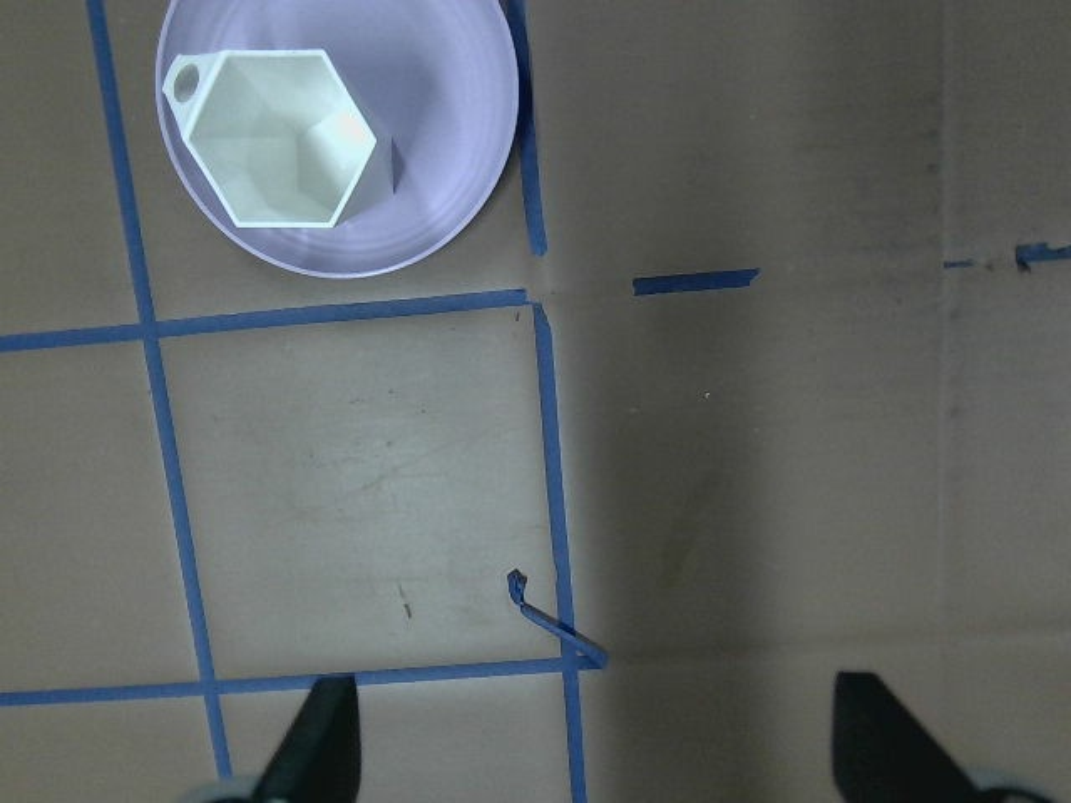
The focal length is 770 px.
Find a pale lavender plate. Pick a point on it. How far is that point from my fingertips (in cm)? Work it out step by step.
Where the fingertips would meet: at (599, 682), depth ~ 16.0 cm
Pale lavender plate: at (429, 62), depth ~ 43.0 cm
Forward = object depth - fingertip depth = 43.0 - 16.0 = 27.0 cm
Right of the fingertips ~ -7.5 cm
Down from the fingertips ~ -24.6 cm
Total distance = sqrt(forward**2 + right**2 + down**2) = sqrt(27.0**2 + (-7.5)**2 + (-24.6)**2) = 37.3 cm
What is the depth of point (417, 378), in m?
0.47
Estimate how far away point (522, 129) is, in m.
0.44
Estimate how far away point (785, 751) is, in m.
0.51
